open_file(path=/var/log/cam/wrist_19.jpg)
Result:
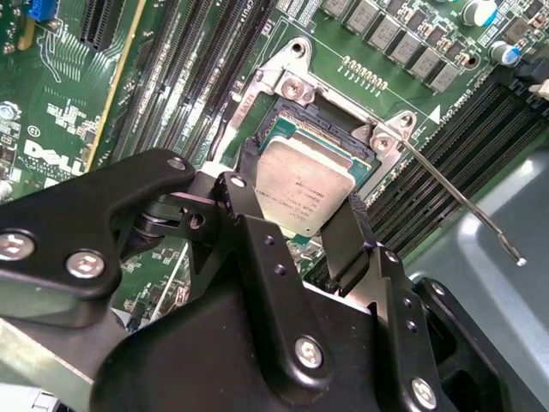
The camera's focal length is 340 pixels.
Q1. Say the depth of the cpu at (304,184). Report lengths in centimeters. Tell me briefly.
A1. About 14.4 centimeters from the camera.

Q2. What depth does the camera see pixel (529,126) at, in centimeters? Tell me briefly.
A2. Depth: 14.6 centimeters.

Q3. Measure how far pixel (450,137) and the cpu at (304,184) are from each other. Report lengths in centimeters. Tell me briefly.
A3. Estimated: 6.7 centimeters.

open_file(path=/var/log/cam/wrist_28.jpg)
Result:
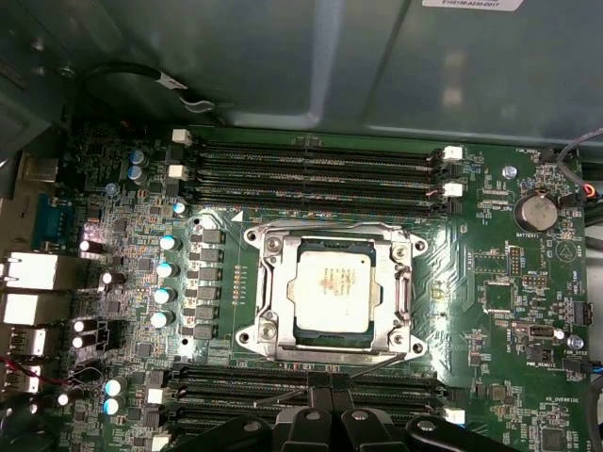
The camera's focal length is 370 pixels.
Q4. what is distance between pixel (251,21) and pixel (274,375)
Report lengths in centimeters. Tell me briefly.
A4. Approximately 16.5 centimeters.

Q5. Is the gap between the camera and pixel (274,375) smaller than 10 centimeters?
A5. Nope.

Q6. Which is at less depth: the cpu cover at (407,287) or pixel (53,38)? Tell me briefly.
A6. Pixel (53,38) is in front.

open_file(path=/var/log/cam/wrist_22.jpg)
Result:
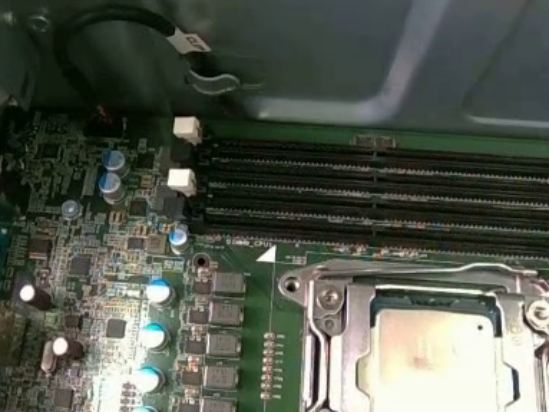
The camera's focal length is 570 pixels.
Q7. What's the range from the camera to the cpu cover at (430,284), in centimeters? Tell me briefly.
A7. 19.5 centimeters.

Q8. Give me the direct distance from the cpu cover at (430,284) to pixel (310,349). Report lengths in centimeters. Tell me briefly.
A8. Around 4.7 centimeters, point to point.

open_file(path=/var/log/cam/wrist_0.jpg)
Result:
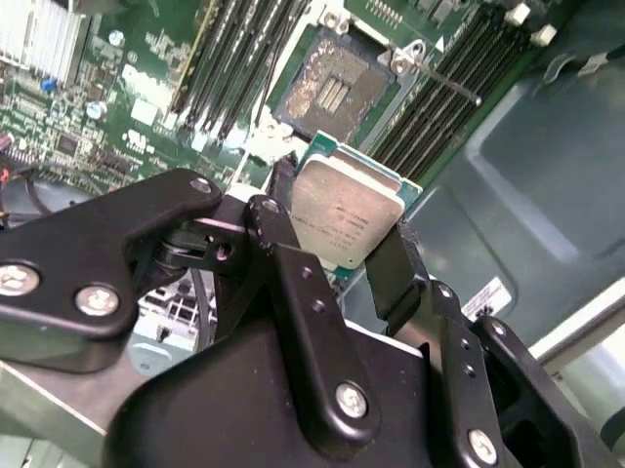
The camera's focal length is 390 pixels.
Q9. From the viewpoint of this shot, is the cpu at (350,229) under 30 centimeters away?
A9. Yep.

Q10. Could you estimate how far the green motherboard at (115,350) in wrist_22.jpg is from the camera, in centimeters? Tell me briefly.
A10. That's 18.6 centimeters.

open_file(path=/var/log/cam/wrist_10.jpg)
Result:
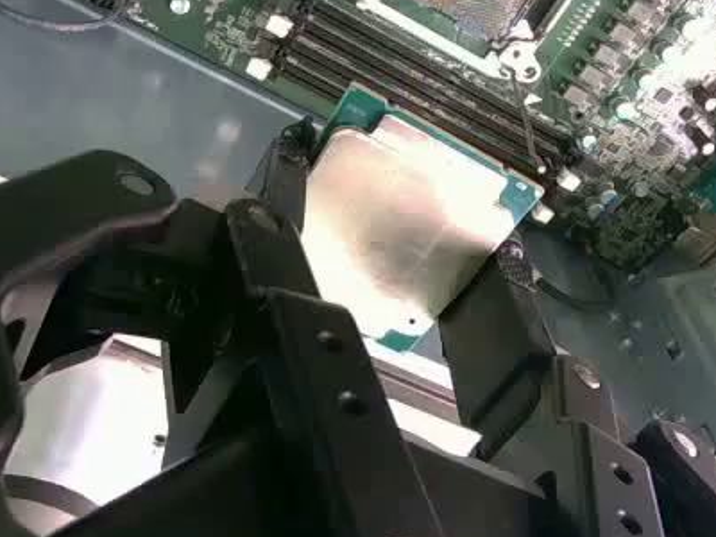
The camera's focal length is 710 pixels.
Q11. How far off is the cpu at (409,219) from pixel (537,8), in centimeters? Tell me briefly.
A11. approx 18.9 centimeters

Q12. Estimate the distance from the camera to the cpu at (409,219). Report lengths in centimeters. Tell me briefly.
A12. It's 14.6 centimeters away.

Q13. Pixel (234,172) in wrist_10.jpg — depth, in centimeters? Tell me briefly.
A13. 25.8 centimeters.

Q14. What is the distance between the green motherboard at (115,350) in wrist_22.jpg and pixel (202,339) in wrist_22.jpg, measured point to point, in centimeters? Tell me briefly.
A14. Around 3.0 centimeters.

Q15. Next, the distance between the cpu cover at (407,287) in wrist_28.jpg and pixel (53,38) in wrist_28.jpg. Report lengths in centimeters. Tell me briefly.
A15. About 19.6 centimeters.

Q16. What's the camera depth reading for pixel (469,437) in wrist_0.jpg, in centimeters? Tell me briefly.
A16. 6.8 centimeters or so.

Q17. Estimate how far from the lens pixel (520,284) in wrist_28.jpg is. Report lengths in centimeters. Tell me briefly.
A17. The depth is 20.8 centimeters.

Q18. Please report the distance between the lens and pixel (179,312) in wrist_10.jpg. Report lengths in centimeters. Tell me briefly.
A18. About 10.9 centimeters from the camera.

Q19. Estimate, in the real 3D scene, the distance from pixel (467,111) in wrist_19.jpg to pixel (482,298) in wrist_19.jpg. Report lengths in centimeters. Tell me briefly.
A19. Somewhere around 8.3 centimeters.

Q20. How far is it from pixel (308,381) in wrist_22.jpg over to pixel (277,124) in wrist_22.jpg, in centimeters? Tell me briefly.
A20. 9.5 centimeters or so.

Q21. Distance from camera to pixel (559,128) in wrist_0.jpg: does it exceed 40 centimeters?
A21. Nope.

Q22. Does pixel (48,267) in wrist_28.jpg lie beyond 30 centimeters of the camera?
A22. Nope.

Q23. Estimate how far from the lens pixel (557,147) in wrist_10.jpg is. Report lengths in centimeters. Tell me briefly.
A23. That's 32.9 centimeters.

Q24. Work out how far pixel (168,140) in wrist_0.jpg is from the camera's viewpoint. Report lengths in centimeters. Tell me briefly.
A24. Roughly 24.7 centimeters.

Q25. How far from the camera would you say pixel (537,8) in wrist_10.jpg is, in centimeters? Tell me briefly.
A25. Estimated at 29.4 centimeters.

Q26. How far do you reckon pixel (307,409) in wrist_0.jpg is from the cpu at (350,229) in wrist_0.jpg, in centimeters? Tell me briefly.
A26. Estimated: 9.5 centimeters.

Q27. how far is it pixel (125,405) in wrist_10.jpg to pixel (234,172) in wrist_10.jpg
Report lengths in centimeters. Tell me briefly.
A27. approx 22.6 centimeters

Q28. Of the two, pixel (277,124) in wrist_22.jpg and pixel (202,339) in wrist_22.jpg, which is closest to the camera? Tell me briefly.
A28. Pixel (202,339) in wrist_22.jpg is closest.

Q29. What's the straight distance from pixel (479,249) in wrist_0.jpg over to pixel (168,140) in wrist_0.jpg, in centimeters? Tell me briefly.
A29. Best guess: 19.7 centimeters.

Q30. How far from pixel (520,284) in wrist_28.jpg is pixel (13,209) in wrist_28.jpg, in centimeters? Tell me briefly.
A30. It comes to 26.9 centimeters.

